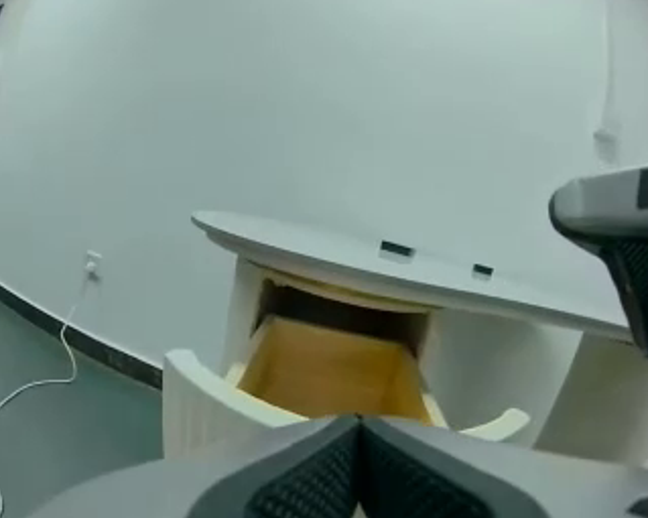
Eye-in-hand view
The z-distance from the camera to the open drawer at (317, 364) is 478mm.
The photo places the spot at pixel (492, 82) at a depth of 805mm.
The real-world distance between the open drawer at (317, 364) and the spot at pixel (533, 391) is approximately 842mm.
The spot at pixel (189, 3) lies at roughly 990mm from the camera.
